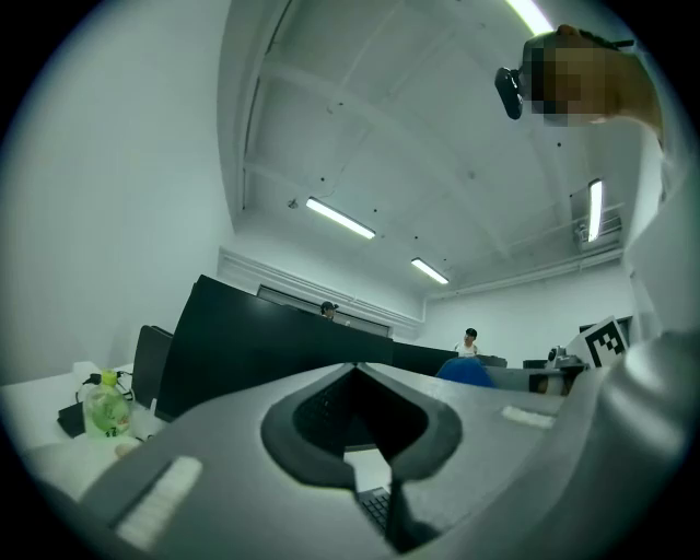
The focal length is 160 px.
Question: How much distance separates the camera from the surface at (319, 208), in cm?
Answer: 227.4

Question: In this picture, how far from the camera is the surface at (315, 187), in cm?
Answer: 257.5

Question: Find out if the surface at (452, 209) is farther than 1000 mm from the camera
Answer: Yes.

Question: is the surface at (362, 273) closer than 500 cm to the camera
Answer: Yes.

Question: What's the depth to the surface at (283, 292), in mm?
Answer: 3251

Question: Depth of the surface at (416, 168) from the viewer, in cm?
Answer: 196.2

